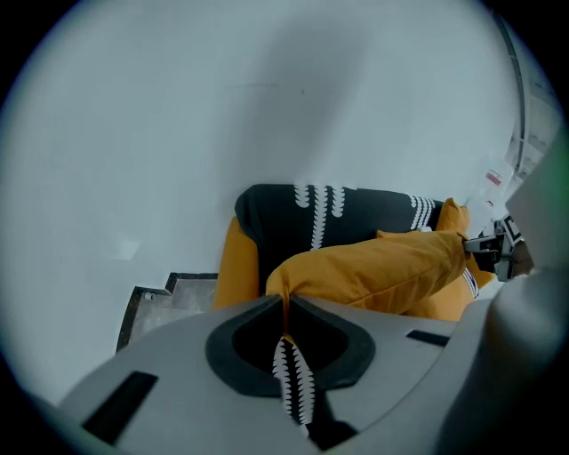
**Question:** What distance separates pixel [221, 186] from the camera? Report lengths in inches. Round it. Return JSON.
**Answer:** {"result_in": 16}

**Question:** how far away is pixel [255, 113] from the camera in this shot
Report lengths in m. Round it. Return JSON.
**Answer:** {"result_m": 0.29}

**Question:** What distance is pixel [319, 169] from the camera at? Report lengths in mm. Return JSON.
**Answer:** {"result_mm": 417}

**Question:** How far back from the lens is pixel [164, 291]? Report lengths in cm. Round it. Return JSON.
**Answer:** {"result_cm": 63}

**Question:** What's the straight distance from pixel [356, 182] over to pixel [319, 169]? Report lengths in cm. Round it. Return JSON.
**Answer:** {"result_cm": 17}

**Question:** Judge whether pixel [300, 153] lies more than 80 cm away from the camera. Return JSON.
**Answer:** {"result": false}

